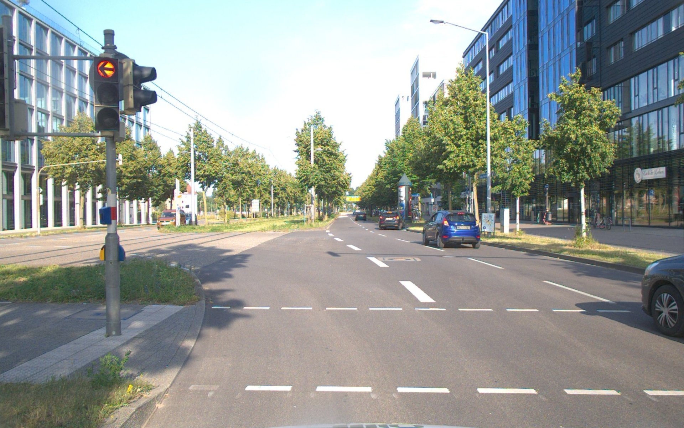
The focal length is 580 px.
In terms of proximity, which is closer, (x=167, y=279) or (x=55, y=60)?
(x=55, y=60)

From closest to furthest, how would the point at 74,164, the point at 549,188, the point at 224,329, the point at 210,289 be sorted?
the point at 224,329, the point at 210,289, the point at 74,164, the point at 549,188

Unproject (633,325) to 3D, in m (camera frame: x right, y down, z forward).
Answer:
(3.84, 1.46, 7.72)

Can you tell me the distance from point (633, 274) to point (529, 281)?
3.46m

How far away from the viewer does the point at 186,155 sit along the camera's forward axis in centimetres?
5605

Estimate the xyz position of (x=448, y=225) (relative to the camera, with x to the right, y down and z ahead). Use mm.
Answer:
(3871, 532, 22028)

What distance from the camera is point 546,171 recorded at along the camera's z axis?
21.5 metres

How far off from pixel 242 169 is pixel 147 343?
72065 mm

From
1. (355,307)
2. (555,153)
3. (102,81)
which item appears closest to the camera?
(102,81)

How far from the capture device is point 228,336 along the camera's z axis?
703cm

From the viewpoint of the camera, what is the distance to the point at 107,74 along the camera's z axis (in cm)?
654

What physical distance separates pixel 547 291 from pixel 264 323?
568 centimetres

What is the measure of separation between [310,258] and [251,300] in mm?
7737

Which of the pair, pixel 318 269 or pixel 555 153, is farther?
pixel 555 153

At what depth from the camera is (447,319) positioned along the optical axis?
318 inches

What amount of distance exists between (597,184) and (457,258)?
35.5m

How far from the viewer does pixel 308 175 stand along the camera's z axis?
159ft

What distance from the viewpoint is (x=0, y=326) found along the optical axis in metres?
7.33

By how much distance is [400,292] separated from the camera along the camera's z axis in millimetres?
10665

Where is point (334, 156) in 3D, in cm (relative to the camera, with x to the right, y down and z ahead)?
(-131, -522, 5849)

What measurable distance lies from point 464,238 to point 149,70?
1659 centimetres

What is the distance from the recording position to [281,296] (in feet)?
33.1

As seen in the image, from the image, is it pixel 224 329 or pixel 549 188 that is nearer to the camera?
pixel 224 329
